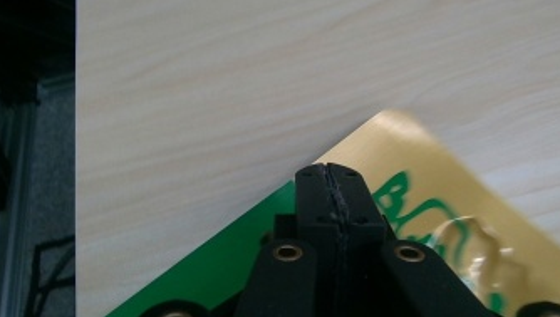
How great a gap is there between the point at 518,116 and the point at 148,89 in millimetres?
188

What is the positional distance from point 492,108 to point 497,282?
3.43 inches

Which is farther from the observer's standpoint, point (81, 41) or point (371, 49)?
point (81, 41)

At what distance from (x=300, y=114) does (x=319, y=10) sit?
0.078 m

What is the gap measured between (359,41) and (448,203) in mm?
106

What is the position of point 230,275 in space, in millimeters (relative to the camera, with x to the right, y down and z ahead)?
(-18, 43, 134)

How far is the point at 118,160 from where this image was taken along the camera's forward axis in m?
0.177

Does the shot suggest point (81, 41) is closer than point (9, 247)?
Yes

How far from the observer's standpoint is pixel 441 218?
0.462 feet

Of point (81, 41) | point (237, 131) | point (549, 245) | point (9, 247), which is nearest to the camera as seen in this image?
point (549, 245)

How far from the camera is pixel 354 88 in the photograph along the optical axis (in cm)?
18.7

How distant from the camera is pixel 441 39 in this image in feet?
0.654

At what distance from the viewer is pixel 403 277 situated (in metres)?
0.063

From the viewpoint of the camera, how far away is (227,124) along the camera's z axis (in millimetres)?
182

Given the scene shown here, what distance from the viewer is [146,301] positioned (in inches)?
5.32

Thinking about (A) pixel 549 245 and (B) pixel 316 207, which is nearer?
(B) pixel 316 207

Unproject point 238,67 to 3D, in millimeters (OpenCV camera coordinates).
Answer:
(-22, -49, 202)

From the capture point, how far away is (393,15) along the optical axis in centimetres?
21.2

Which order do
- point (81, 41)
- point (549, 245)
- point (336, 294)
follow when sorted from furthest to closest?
point (81, 41) → point (549, 245) → point (336, 294)

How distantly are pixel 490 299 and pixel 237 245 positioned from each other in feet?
0.307

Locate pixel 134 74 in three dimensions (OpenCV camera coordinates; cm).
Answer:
(-8.0, -4.6, 20.6)

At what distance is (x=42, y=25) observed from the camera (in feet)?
3.267

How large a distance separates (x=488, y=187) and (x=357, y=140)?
60 millimetres
